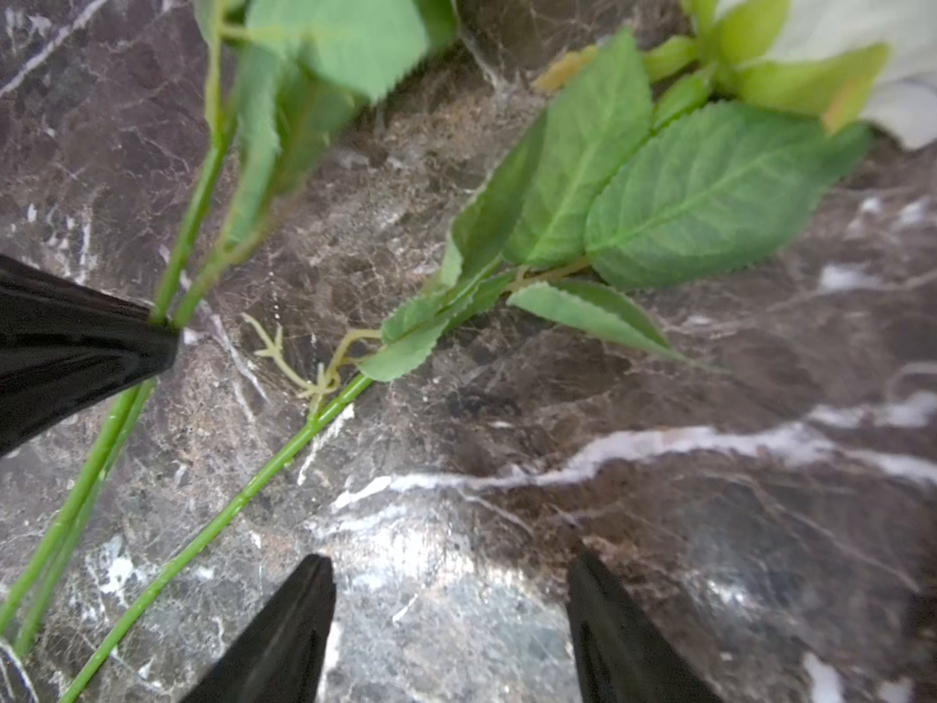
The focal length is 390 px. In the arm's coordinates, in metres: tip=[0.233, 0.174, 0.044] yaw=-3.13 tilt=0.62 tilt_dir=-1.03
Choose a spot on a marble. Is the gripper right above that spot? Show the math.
Marble: pixel (789, 494)
Where the gripper would land: (482, 527)
Offset right in the picture ≈ 0.081 m
Offset up in the picture ≈ 0.018 m
Picture right, in the arm's axes = (cos(yaw), sin(yaw)) = (cos(-3.13), sin(-3.13)) = (-1.000, -0.012)
Picture up, in the arm's axes = (-sin(yaw), cos(yaw)) = (0.012, -1.000)
Move = offset right × picture right + offset up × picture up = 0.081 × (-1.000, -0.012) + 0.018 × (0.012, -1.000) = (-0.081, -0.019) m
Target = tip + move = (0.233, 0.174) + (-0.081, -0.019) = (0.152, 0.155) m
Distance to move = √((-0.081)² + (-0.019)²) = 0.083 m
Lined up (within 0.02 m)? 0.083 ≥ 0.02, so no
